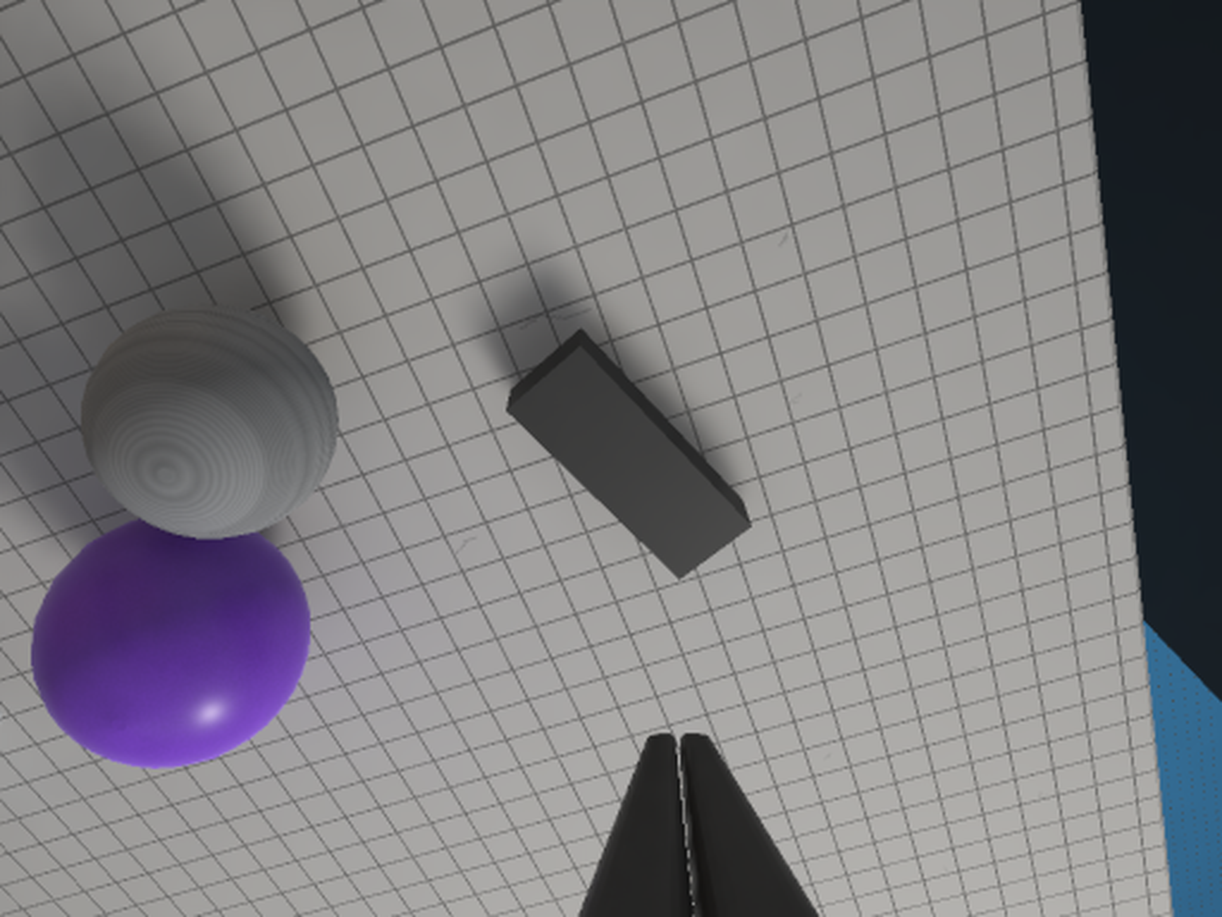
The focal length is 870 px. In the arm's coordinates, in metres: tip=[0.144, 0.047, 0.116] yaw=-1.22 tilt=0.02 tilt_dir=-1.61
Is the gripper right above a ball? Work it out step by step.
Ball: at (208, 421)
Spot straight below the gripper: (643, 468)
Error right in the image ≈ -0.095 m
Error up in the image ≈ 0.032 m
Image right, in the arm's axes = (cos(yaw), sin(yaw)) = (cos(-1.22), sin(-1.22)) = (0.344, -0.939)
Image up, in the arm's axes = (-sin(yaw), cos(yaw)) = (0.939, 0.344)
Move = error right * image right + error up * image up = -0.095 * (0.344, -0.939) + 0.032 * (0.939, 0.344) = (-0.003, 0.100) m
Target = tip + move = (0.144, 0.047) + (-0.003, 0.100) = (0.141, 0.147) m
Length of the move = sqrt((-0.003)^2 + 0.100^2) = 0.100 m
Lined up (within 0.02 m)? 0.100 >= 0.02, so no
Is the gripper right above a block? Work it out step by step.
Block: at (628, 454)
Spot straight below the gripper: (643, 468)
Error right in the image ≈ -0.004 m
Error up in the image ≈ 0.005 m
Image right, in the arm's axes = (cos(yaw), sin(yaw)) = (cos(-1.22), sin(-1.22)) = (0.344, -0.939)
Image up, in the arm's axes = (-sin(yaw), cos(yaw)) = (0.939, 0.344)
Move = error right * image right + error up * image up = -0.004 * (0.344, -0.939) + 0.005 * (0.939, 0.344) = (0.003, 0.005) m
Target = tip + move = (0.144, 0.047) + (0.003, 0.005) = (0.147, 0.052) m
Length of the move = sqrt(0.003^2 + 0.005^2) = 0.006 m
Lined up (within 0.02 m)? 0.006 < 0.02, so yes
